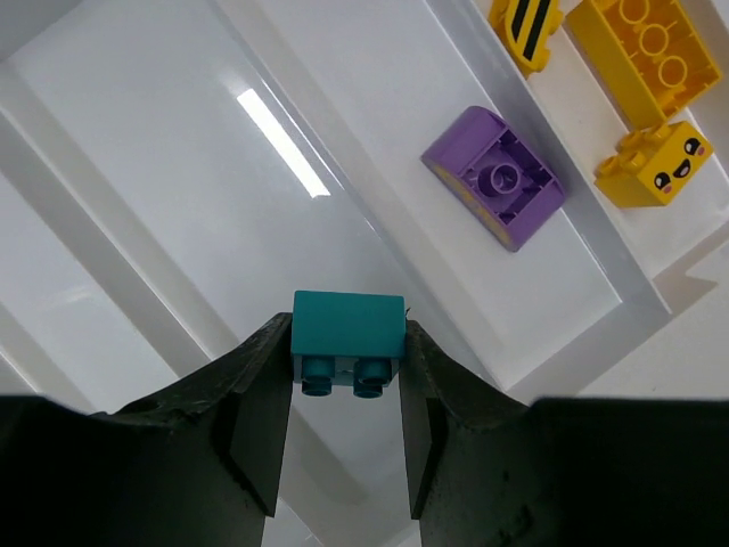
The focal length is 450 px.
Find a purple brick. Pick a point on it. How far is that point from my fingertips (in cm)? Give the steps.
Where the fingertips would meet: pixel (346, 327), depth ≈ 14.9 cm
Purple brick: pixel (480, 158), depth ≈ 19.0 cm
Forward = object depth - fingertip depth = 19.0 - 14.9 = 4.1 cm
Right of the fingertips ≈ 5.5 cm
Down from the fingertips ≈ -6.7 cm
Total distance = √(forward² + right² + down²) = √(4.1² + 5.5² + (-6.7)²) = 9.6 cm
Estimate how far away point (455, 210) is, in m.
0.212
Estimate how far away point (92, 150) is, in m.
0.195
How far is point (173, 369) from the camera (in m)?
0.211
